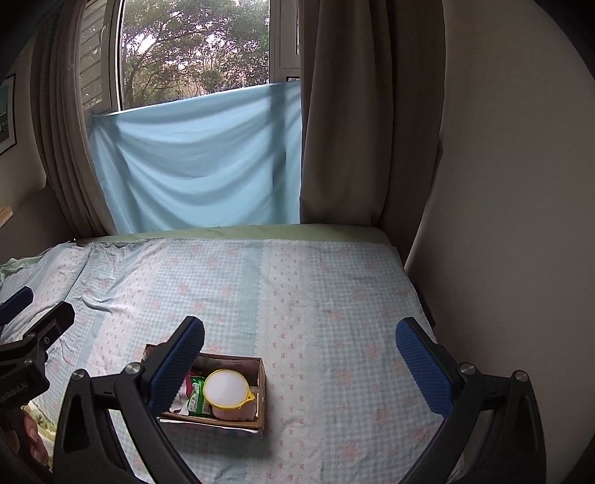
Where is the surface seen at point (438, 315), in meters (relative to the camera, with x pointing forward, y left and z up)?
(0.793, -0.585, -0.248)

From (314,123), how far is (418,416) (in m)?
0.987

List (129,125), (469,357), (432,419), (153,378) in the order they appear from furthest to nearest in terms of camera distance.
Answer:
(129,125)
(469,357)
(432,419)
(153,378)

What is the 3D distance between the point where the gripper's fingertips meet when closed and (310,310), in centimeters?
57.8

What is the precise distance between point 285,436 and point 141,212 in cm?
140.2

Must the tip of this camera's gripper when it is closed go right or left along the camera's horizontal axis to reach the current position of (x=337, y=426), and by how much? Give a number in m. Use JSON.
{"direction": "right", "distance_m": 0.094}

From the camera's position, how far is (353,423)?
1.395 ft

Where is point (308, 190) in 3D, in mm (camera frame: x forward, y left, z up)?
(956, -46, 277)

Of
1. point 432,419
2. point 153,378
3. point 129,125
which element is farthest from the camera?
point 129,125

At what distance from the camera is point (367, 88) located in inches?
23.83

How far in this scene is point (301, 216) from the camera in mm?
1068

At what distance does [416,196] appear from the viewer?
0.878 metres

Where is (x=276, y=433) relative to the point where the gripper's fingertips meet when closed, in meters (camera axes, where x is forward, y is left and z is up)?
(0.282, 0.050, -0.380)

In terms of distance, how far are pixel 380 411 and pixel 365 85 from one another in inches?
38.68

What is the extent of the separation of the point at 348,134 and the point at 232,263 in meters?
0.655

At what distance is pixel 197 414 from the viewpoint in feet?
1.333

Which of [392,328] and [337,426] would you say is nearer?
[337,426]

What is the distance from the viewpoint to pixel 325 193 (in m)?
0.944

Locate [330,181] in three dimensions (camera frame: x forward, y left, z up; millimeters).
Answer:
(902, -136, 304)

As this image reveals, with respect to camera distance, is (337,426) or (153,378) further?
(337,426)

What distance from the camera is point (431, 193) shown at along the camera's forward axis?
83.5cm

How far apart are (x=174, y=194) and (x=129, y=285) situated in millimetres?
599

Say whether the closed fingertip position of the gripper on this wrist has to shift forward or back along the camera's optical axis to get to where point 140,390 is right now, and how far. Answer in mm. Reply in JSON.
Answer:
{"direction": "back", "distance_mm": 71}

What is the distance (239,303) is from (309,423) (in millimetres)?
424

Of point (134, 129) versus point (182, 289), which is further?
point (134, 129)

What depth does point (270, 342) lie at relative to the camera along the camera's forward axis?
610 millimetres

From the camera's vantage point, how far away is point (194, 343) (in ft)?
0.331
